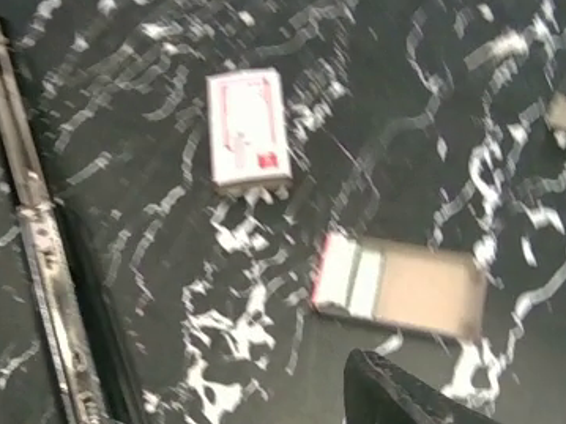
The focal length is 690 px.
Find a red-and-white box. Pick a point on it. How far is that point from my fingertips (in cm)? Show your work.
Where the fingertips would meet: pixel (163, 365), depth: about 14.9 cm
Red-and-white box: pixel (246, 115), depth: about 36.8 cm
Ahead = object depth - fingertip depth = 36.8 - 14.9 = 21.9 cm
Right of the fingertips: about 3.3 cm
Down from the fingertips: about -10.8 cm
Distance = sqrt(ahead^2 + right^2 + down^2) = sqrt(21.9^2 + 3.3^2 + (-10.8)^2) = 24.6 cm
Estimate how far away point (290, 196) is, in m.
0.357
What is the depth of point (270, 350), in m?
0.327
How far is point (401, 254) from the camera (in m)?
0.330
